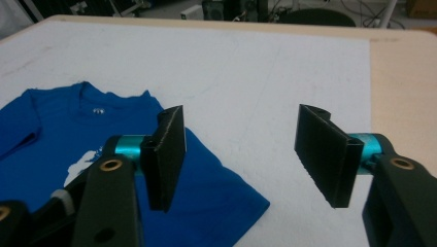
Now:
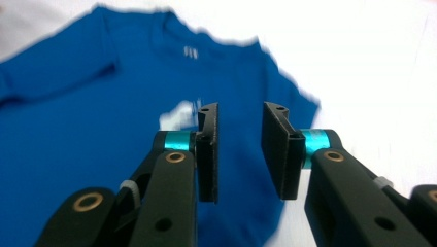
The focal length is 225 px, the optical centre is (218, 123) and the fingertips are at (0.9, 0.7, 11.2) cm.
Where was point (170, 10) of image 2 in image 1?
[85, 80]
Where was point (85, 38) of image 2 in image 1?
[13, 117]
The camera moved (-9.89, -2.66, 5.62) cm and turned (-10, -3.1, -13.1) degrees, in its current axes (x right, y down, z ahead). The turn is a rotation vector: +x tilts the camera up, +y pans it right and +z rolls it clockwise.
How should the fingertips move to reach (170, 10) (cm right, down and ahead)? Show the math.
Same point in image 1: (85, 80)
Lens distortion: small
Without the rotation = (85, 80) rotated by (10, 3.1, 13.1) degrees = (111, 10)
Disparity in x = 111 - 170 = -59 px
Pixels from centre = 111 - 218 = -107 px
Depth = (focal length × move right - pixels from centre × move ahead) / disparity = (225 × (-9.89) - (-107) × 5.62) / (-59) = (-2225.25 - (-601.34)) / (-59) = -1623.91 / (-59) = 27.5 cm
Right of the camera = (x - centre x) × depth / focal length = (170 - 218) × 27.5 / 225 = -5.9 cm
Down from the camera = (y - centre y) × depth / focal length = (10 - 123) × 27.5 / 225 = -13.8 cm
From the fingertips = (right, down, depth) - fingertips = (-5.9, -13.8, 27.5) - (0.9, 0.7, 11.2) = (-6.8, -14.5, 16.3) cm
Between the fingers? no
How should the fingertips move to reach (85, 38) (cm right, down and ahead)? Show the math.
Same point in image 1: (13, 117)
Lens distortion: small
Without the rotation = (13, 117) rotated by (10, 3.1, 13.1) degrees = (38, 34)
Disparity in x = 38 - 85 = -47 px
Pixels from centre = 38 - 218 = -180 px
Depth = (focal length × move right - pixels from centre × move ahead) / disparity = (225 × (-9.89) - (-180) × 5.62) / (-47) = (-2225.25 - (-1011.6)) / (-47) = -1213.65 / (-47) = 25.8 cm
Right of the camera ≈ -15.5 cm
Down from the camera ≈ -9.8 cm
From the fingertips = (right, down, depth) - fingertips = (-15.5, -9.8, 25.8) - (0.9, 0.7, 11.2) = (-16.4, -10.5, 14.6) cm
Between the fingers? no
